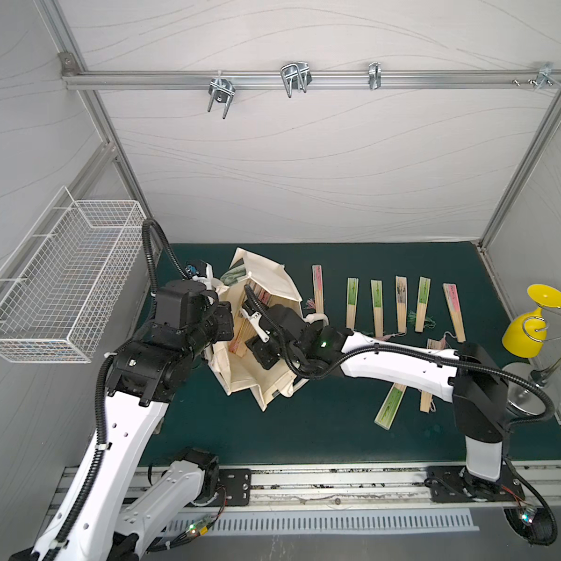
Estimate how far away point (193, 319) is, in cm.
49.7
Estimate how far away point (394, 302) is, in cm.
107.3
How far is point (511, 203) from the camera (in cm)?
111.4
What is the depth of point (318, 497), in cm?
74.5
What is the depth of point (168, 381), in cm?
43.8
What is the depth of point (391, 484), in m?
0.772
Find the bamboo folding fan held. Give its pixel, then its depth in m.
(352, 284), 1.124 m
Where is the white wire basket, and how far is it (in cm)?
(97, 246), 79.2 cm
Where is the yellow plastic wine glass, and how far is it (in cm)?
(524, 335), 68.7 cm
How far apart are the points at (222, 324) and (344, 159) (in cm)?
64.3
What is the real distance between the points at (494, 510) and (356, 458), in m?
0.304
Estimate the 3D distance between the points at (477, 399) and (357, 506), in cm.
45.2
